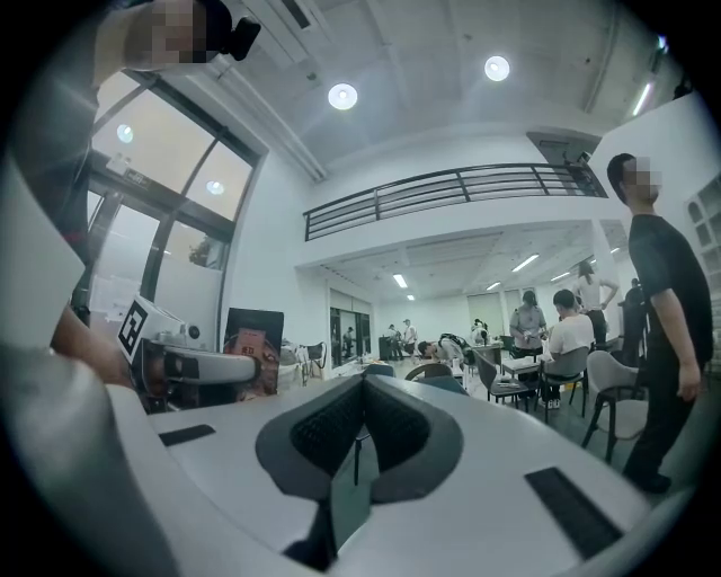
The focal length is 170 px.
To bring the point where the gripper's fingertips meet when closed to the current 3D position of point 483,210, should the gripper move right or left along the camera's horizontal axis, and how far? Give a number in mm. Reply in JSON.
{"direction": "right", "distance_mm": 1927}

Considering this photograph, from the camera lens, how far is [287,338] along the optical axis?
2.933 metres

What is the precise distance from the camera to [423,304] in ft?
21.454

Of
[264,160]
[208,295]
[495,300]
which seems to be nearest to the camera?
[208,295]

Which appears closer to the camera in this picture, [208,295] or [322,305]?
[208,295]

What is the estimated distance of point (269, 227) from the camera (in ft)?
9.248

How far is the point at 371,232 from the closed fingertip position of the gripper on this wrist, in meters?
2.933

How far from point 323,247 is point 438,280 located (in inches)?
162.50

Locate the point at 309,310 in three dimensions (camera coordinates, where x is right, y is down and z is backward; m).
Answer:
(-1.151, 0.469, -3.600)

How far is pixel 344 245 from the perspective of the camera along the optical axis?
117.98 inches

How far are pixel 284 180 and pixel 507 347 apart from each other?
7883 millimetres

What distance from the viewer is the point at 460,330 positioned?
5.866 m

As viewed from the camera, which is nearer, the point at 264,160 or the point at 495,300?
the point at 264,160

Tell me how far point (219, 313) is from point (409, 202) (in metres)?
3.698

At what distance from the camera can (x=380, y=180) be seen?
3278 mm

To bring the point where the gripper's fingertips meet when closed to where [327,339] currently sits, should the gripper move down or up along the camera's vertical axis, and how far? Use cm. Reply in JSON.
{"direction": "down", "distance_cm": 120.8}

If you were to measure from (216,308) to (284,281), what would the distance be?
1.265 metres

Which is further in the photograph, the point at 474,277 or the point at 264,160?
the point at 474,277

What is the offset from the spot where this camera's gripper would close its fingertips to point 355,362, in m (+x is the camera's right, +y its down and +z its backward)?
(-0.231, 2.569, -5.693)

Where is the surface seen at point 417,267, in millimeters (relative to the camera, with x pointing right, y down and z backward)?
(1479, -571, -4411)

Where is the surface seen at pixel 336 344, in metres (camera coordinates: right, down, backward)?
(-0.777, 1.669, -4.962)

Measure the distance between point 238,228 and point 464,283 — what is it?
22.730 feet

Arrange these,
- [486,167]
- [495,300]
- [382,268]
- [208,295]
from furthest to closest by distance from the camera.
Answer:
[495,300] > [382,268] > [486,167] > [208,295]

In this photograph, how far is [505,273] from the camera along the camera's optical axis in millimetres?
4934

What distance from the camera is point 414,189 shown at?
114.21 inches

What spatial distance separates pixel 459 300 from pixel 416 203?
186.36 inches

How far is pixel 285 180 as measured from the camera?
10.561 feet
